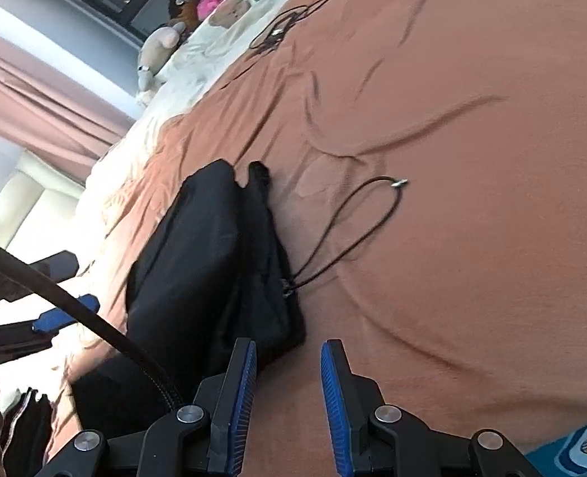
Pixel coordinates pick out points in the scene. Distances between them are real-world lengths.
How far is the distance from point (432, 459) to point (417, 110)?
28.9 cm

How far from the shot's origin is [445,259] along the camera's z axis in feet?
0.653

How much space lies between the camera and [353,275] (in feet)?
0.801

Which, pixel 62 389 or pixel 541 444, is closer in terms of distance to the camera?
pixel 541 444

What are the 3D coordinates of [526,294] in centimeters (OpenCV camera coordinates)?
(12.1, 2.7, 15.2)

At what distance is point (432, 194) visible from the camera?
0.230 metres

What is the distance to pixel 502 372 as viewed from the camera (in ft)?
0.460

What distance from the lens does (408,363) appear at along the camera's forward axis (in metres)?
0.183

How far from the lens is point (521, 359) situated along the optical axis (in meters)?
0.136

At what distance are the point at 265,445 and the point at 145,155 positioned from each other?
1164 millimetres

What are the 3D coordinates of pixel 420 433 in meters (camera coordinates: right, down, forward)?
(0.029, 0.044, 0.068)

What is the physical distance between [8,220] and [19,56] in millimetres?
928

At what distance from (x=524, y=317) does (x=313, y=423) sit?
0.140m

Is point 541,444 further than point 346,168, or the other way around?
point 346,168

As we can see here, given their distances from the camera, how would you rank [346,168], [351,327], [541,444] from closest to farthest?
[541,444] < [351,327] < [346,168]

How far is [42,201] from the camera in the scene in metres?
1.606

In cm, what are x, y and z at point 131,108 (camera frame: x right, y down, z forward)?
(-92.1, -75.2, 176.7)

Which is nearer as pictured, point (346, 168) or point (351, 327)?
point (351, 327)

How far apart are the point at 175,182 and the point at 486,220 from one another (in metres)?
0.681

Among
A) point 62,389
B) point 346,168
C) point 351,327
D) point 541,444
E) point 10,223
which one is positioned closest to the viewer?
point 541,444

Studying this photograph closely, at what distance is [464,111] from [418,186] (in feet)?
0.259

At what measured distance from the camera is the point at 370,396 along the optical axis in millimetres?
85

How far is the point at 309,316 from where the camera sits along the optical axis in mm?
254
